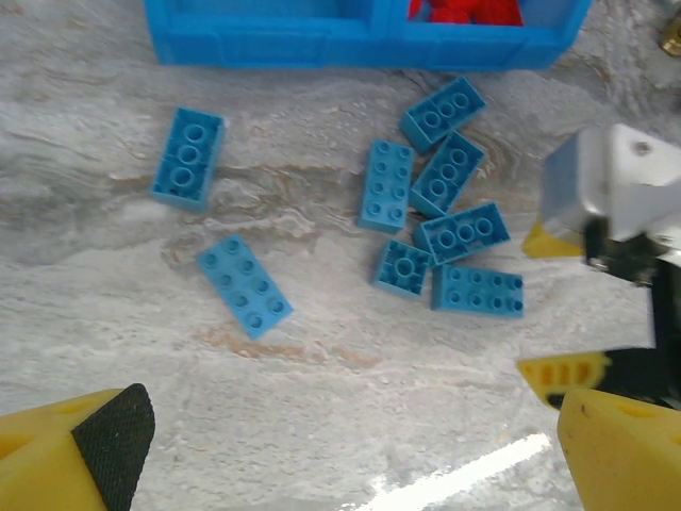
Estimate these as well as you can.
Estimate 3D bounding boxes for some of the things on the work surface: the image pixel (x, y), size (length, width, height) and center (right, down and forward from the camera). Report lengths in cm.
blue toy brick: [192, 152]; [6.8, 3.6, 2.4]; [-10.1, -6.2, 28.3] cm
blue toy brick: [455, 162]; [7.0, 3.3, 2.4]; [7.8, -5.8, 31.8] cm
blue toy brick: [430, 120]; [7.1, 3.4, 2.4]; [7.9, -10.9, 33.0] cm

